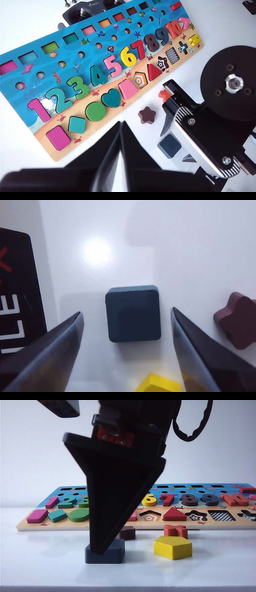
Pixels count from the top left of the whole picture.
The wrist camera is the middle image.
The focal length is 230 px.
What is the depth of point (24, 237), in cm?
18.2
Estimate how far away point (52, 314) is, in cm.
18.7
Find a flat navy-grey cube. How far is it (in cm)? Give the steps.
Position in the image: (133, 314)
Endpoints: (106, 315), (159, 312)
Apparent span = sqrt((159 - 106)^2 + (315 - 312)^2) = 53 px
Physical span: about 3.2 cm
Distance from the camera = focal length * physical span / apparent span = 230 * 3.2 / 53 = 13.9 cm
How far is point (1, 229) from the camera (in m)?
0.181
